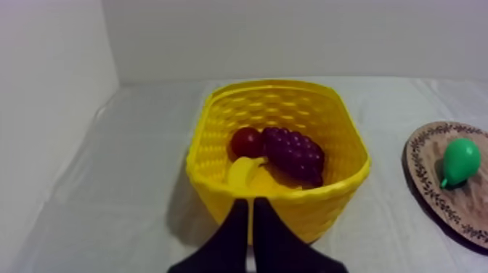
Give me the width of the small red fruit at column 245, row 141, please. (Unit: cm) 4.6 centimetres.
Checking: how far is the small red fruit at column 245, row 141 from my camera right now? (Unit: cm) 40.7 centimetres.
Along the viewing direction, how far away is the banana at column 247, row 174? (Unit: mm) 372 millimetres.
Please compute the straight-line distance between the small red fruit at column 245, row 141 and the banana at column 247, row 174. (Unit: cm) 5.6 centimetres.
